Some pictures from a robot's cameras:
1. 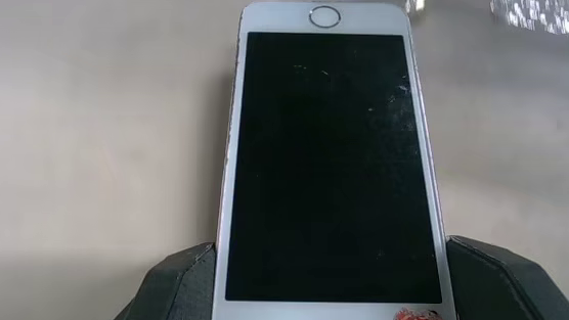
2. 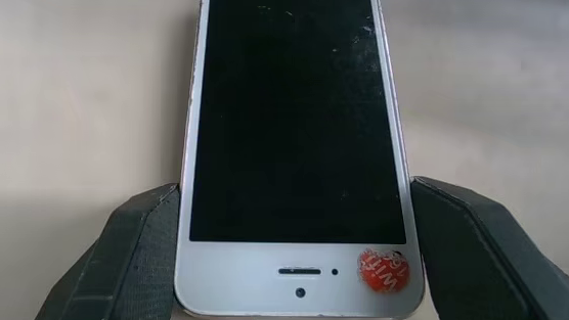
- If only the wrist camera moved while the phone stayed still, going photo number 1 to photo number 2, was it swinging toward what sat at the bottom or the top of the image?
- The bottom
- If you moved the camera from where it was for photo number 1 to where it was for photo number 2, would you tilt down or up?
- Down
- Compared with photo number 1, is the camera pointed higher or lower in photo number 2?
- Lower
